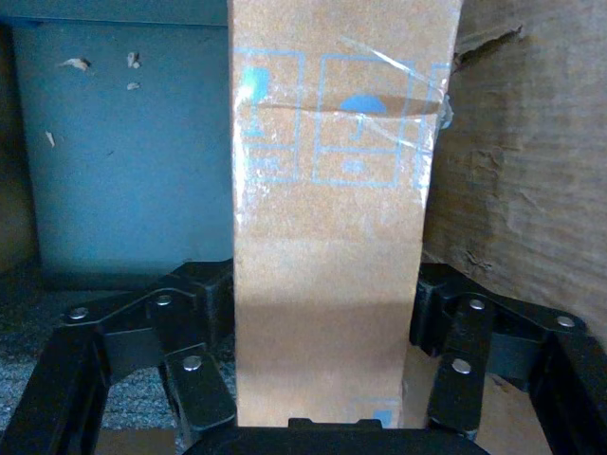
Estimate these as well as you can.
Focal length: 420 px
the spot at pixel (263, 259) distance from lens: 0.12 m
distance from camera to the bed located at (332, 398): not in view
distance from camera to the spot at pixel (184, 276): 0.13 m
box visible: yes
